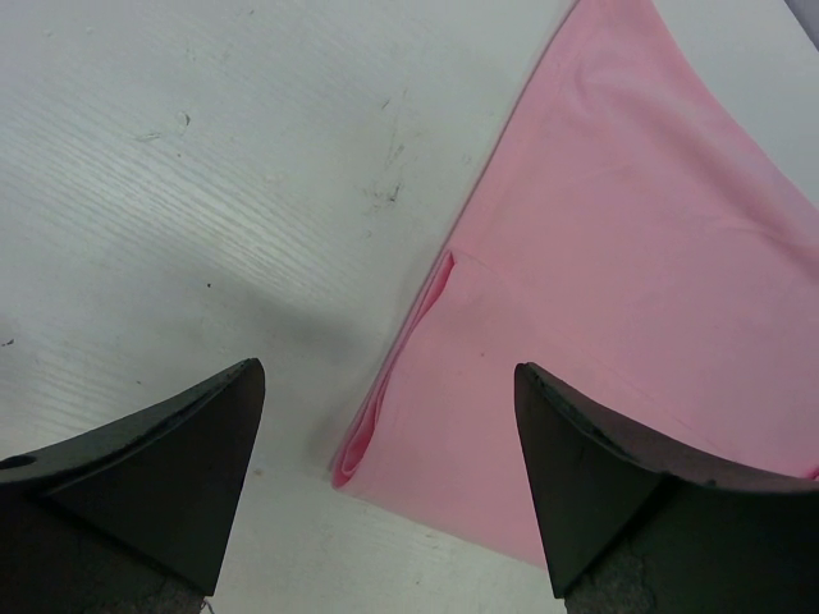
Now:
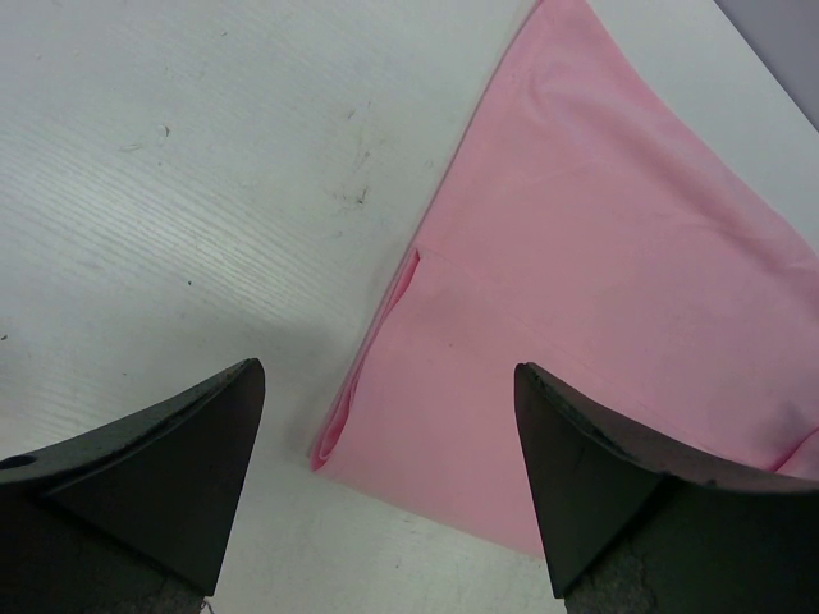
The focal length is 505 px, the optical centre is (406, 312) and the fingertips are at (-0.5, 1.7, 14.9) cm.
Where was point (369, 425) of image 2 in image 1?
[395, 439]
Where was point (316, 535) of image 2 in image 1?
[336, 551]
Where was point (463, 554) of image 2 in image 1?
[486, 571]
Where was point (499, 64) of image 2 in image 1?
[545, 51]
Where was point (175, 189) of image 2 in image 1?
[196, 184]
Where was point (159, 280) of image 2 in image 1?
[176, 282]
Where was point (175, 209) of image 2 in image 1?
[195, 205]
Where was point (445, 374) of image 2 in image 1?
[476, 385]
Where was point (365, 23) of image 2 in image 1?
[403, 3]
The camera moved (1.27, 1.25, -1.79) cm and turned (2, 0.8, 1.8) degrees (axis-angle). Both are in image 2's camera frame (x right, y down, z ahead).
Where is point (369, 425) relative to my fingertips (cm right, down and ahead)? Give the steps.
Same point in image 1: (395, 439)
Lens distortion: small
Without the rotation = (395, 439) rotated by (-2, -0.8, -1.8) degrees = (392, 458)
Shift in y = 458 − 425 = 33 px
Pixels from centre = 458 − 312 = 146 px
Depth = (focal length × move down − pixels from centre × move ahead) / shift = (505 × 1.25 − 146 × (-1.79)) / 33 = (631.25 − (-261.34)) / 33 = 892.59 / 33 = 27.0 cm
Right of the camera = (x − centre x) × depth / focal length = (369 − 406) × 27.0 / 505 = -2.0 cm
Down from the camera = (y − centre y) × depth / focal length = (425 − 312) × 27.0 / 505 = 6.0 cm
From the fingertips = (right, down, depth) − fingertips = (-2.0, 6.0, 27.0) − (-0.5, 1.7, 14.9) = (-1.5, 4.3, 12.1) cm
Would closing now pinch that exact spot? no
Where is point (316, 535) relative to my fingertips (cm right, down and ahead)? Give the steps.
Same point in image 1: (336, 551)
Lens distortion: small
Without the rotation = (336, 551) rotated by (-2, -0.8, -1.8) degrees = (335, 576)
Shift in y = 576 − 535 = 41 px
Pixels from centre = 576 − 312 = 264 px
Depth = (focal length × move down − pixels from centre × move ahead) / shift = (505 × 1.25 − 264 × (-1.79)) / 41 = (631.25 − (-472.56)) / 41 = 1103.81 / 41 = 26.9 cm
Right of the camera = (x − centre x) × depth / focal length = (316 − 406) × 26.9 / 505 = -4.8 cm
Down from the camera = (y − centre y) × depth / focal length = (535 − 312) × 26.9 / 505 = 11.9 cm
From the fingertips = (right, down, depth) − fingertips = (-4.8, 11.9, 26.9) − (-0.5, 1.7, 14.9) = (-4.3, 10.2, 12.0) cm
Would closing now pinch that exact spot? no
